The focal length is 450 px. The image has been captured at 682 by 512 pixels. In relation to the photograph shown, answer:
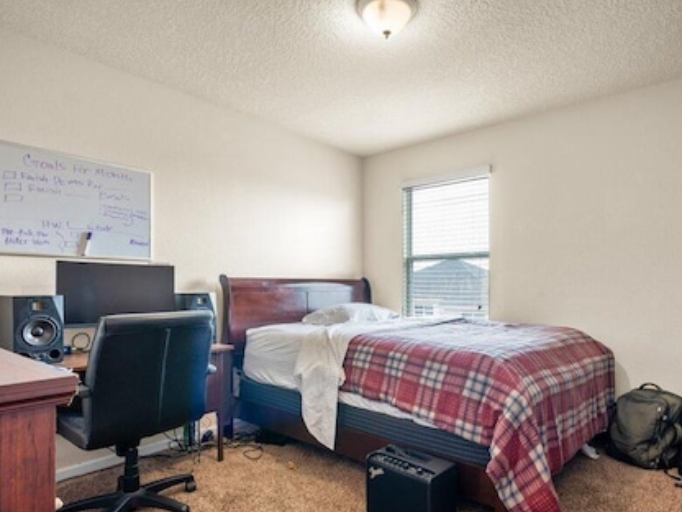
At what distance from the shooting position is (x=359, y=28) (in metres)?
2.51

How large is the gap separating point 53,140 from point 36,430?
2.55m

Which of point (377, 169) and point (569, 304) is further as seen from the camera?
point (377, 169)

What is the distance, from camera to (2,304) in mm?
2374

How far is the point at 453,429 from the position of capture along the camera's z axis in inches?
77.7

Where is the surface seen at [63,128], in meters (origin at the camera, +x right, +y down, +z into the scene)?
(-1.62, -0.74, 2.82)

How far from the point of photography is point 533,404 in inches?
73.6

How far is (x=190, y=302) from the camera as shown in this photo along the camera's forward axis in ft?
10.0

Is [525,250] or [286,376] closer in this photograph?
[286,376]

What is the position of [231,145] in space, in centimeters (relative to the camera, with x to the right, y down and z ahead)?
(-84, -86, 366)

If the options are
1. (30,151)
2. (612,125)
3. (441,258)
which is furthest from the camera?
(441,258)

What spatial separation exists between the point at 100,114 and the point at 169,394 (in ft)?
6.19

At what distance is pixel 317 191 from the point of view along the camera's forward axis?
4353 millimetres

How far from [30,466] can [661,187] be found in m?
3.60

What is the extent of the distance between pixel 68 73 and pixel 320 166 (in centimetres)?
212

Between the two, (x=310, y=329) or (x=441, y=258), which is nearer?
(x=310, y=329)

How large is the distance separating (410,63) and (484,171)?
137 centimetres

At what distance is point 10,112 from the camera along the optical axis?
2.64 m

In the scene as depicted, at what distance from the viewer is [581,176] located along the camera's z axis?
3.35m

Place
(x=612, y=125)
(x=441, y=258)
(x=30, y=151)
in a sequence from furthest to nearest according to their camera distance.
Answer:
(x=441, y=258) > (x=612, y=125) > (x=30, y=151)

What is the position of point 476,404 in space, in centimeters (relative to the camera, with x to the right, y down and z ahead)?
(61, 66, 194)

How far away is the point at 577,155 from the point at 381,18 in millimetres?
1991

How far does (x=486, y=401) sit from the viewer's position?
75.0 inches
